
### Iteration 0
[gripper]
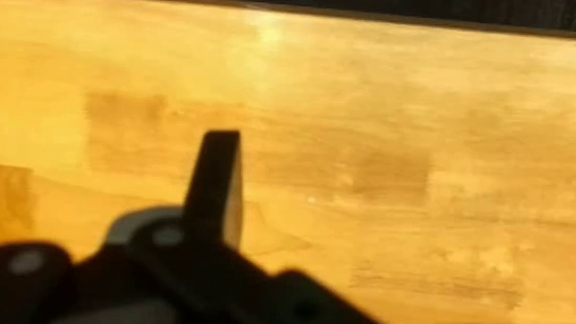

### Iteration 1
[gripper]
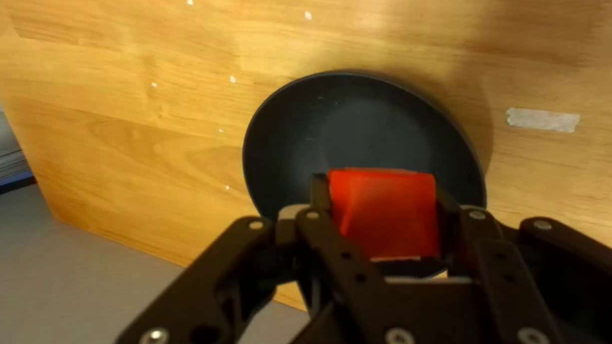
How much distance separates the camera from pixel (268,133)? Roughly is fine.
About 11 in

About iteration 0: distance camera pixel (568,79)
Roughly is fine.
About 21 in

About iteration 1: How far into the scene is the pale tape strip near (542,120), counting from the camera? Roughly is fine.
About 9 in

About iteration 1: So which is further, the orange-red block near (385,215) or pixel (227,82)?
Pixel (227,82)

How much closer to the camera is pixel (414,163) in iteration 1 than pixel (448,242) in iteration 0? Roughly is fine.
12 in

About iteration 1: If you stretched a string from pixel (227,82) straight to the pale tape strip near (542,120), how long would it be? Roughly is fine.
About 10 in

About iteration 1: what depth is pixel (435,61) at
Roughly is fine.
About 10 in

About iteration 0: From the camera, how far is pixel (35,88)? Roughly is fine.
About 24 in

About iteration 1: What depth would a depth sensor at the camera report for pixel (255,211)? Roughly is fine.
About 16 in

